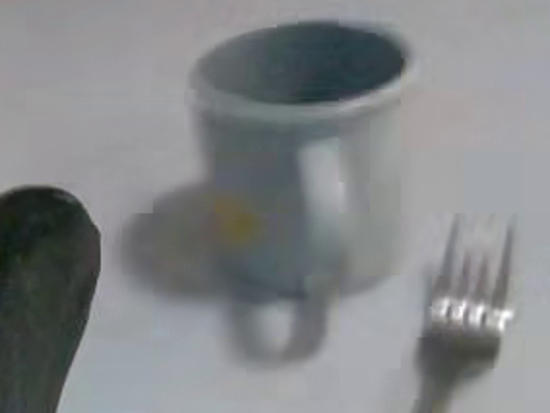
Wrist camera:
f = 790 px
Between the spot at pixel (43, 305) and the spot at pixel (264, 78), the one that comes first in depth is the spot at pixel (43, 305).
The distance of the spot at pixel (399, 229) from the spot at pixel (378, 284) is about 0.022 meters.
Judging by eye, the spot at pixel (378, 284) is 0.285 meters from the camera.
Seen from the camera, the spot at pixel (370, 63) lies at a depth of 0.289 meters.
The spot at pixel (217, 183) lies at roughly 0.271 meters from the camera.
The spot at pixel (200, 303) has a depth from the camera of 0.289 meters.
In this image, the depth of the spot at pixel (399, 229) is roughly 0.292 meters.
